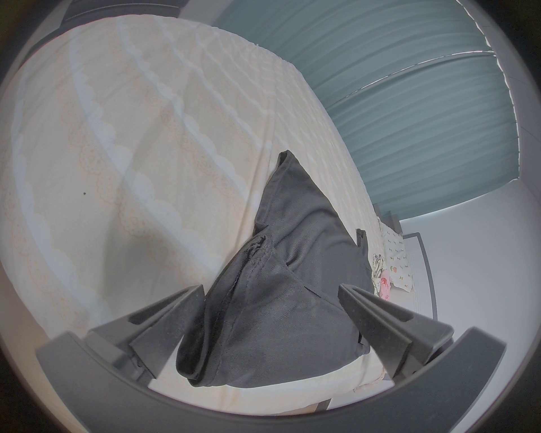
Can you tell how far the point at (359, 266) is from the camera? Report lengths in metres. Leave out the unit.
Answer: 0.391
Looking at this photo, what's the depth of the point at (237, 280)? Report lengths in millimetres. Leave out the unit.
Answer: 112
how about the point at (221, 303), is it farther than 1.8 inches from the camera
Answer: yes
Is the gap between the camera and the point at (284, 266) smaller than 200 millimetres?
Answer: yes
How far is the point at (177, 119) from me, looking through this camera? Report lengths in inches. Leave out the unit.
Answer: 4.4
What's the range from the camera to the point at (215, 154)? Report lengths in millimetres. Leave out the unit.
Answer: 138
